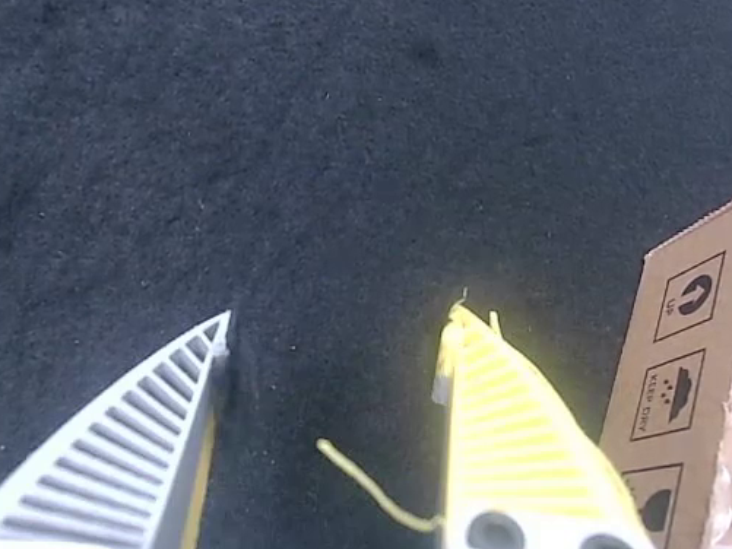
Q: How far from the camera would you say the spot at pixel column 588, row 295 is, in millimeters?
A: Maybe 226 millimeters.
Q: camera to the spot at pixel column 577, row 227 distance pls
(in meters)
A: That's 0.235 meters.
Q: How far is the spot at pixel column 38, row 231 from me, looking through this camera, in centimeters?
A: The camera is 18.0 centimeters from the spot at pixel column 38, row 231.
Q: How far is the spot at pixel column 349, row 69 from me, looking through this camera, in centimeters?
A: The spot at pixel column 349, row 69 sits about 23.3 centimeters away.
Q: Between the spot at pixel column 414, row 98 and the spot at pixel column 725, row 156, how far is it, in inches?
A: Somewhere around 5.1 inches.
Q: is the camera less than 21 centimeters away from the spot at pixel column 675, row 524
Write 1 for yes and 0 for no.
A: 1
